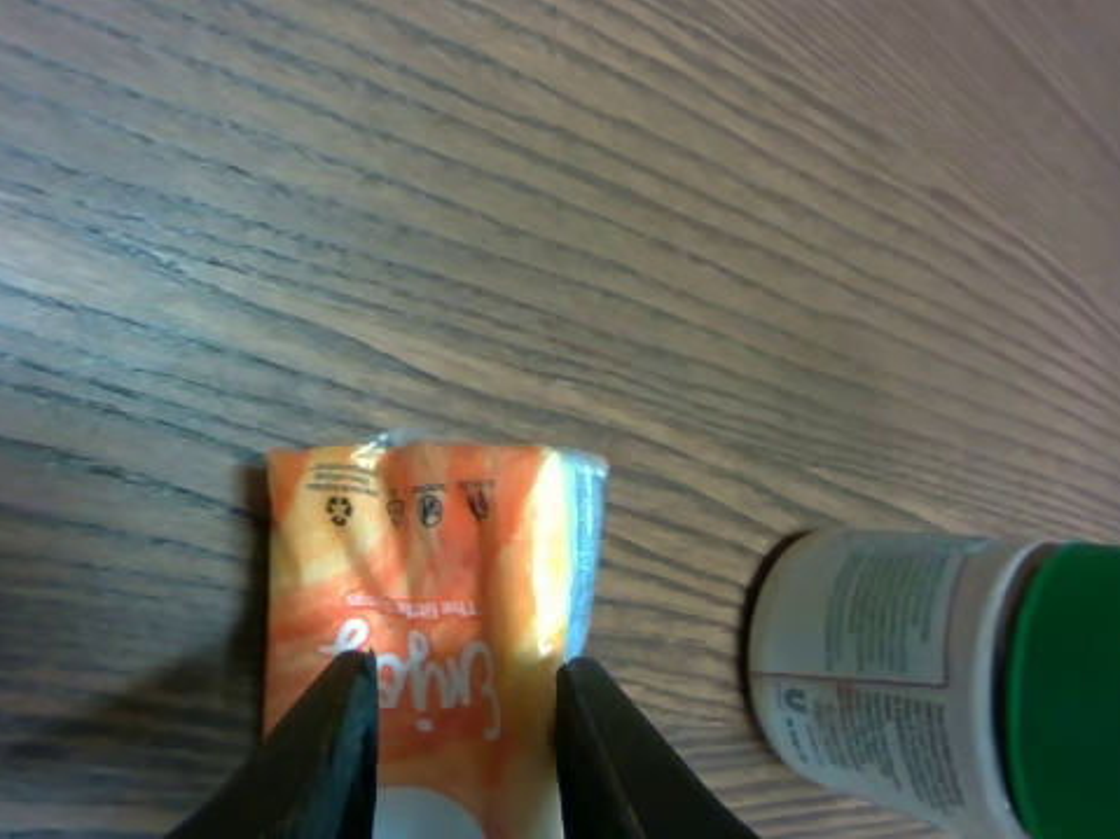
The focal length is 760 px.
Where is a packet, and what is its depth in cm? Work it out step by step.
Position in the image: (438, 534)
Opposite edges: (268, 630), (581, 649)
Apparent size = sqrt((581 - 268)**2 + (649 - 630)**2) = 314 px
Actual size ~ 4.5 cm
Depth = focal length * actual size / apparent size = 760 * 4.5 / 314 = 10.9 cm
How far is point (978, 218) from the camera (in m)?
0.28
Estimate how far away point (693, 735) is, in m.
0.18
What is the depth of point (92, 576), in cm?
11.8
